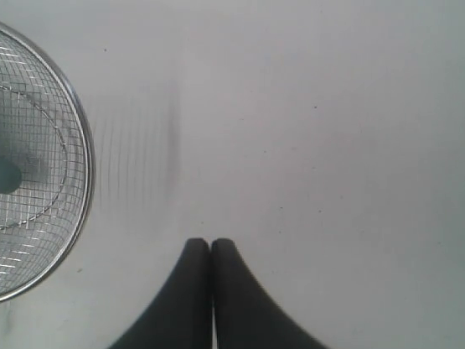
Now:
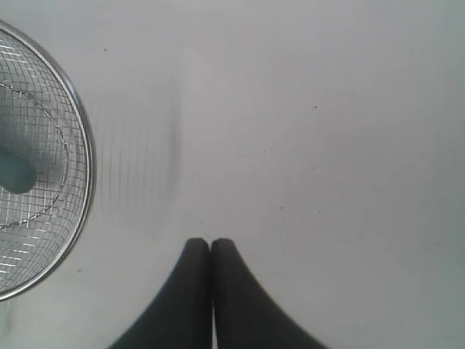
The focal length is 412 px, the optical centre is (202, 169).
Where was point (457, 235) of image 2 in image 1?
[456, 233]
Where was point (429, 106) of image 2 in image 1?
[427, 105]
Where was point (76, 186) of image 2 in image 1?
[75, 187]
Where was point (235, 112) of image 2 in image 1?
[233, 112]
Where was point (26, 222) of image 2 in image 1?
[25, 223]
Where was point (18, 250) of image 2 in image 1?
[18, 251]
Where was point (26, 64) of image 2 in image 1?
[24, 65]
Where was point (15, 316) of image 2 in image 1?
[15, 317]
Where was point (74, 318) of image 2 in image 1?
[74, 318]
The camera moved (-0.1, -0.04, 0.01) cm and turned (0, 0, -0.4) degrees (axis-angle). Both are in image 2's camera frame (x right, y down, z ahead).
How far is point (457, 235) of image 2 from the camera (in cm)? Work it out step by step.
In image 1: (456, 233)
Lens distortion: small
With the camera's turn undone = (456, 233) rotated by (0, 0, 0.4) degrees = (456, 235)
Disparity in x = 456 - 457 = -1 px, too small to triangulate
Depth by eye ≈ 28.9 cm
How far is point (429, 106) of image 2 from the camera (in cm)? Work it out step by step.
In image 1: (427, 105)
Lens distortion: small
With the camera's turn undone = (427, 105) rotated by (0, 0, 0.4) degrees = (427, 107)
Disparity in x = 427 - 429 = -2 px, too small to triangulate
Depth by eye ≈ 28.6 cm
